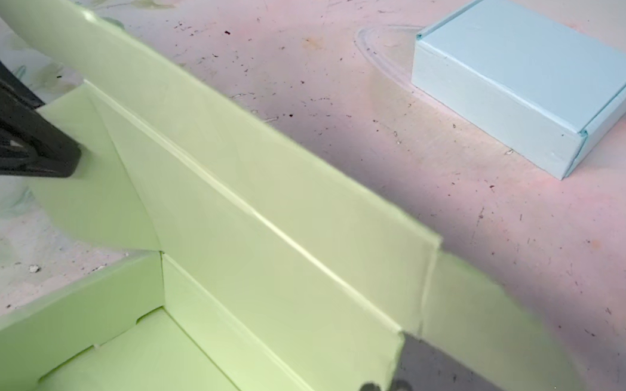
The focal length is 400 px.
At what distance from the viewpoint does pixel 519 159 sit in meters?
0.284

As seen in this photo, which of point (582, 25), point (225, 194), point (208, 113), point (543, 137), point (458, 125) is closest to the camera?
point (208, 113)

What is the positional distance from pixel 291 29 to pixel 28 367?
12.93 inches

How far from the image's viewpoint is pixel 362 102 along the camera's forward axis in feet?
1.123

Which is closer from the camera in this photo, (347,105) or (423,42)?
(423,42)

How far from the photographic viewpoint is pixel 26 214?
0.321 m

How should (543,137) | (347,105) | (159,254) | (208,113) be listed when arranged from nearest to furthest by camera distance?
1. (208,113)
2. (159,254)
3. (543,137)
4. (347,105)

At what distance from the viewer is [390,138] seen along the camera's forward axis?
0.314 metres

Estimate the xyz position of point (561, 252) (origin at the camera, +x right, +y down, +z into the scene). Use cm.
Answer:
(16.0, 3.4, 23.9)

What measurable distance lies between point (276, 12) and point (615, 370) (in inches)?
16.55

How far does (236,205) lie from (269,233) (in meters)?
0.015

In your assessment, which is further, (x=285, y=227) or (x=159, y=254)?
(x=159, y=254)

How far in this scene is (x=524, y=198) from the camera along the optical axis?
0.265m

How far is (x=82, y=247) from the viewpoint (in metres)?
0.297

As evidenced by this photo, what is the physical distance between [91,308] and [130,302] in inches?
0.71

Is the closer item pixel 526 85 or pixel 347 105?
pixel 526 85

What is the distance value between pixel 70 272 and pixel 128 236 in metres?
0.096

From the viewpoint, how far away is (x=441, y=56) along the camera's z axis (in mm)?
303

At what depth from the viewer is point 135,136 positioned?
0.163 m

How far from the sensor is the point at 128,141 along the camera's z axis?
17.1cm

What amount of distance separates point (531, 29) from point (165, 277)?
0.317 m

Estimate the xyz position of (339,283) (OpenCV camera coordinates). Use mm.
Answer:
(8, 22, 108)

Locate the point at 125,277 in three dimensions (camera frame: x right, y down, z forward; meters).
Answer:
(-0.095, 0.040, 0.234)
